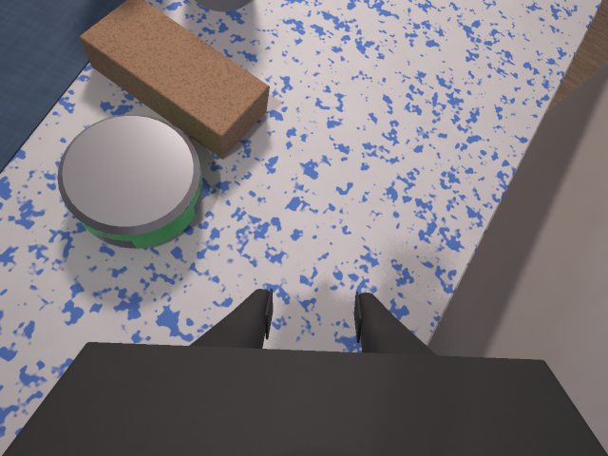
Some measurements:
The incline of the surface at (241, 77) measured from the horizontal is 0°.
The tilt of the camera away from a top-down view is 22°.
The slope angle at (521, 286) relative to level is 90°.
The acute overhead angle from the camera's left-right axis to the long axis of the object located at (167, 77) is 34°.
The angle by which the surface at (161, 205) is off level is 0°.
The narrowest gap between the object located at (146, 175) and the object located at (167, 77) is 1.3 cm.
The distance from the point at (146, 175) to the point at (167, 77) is 7.7 cm.
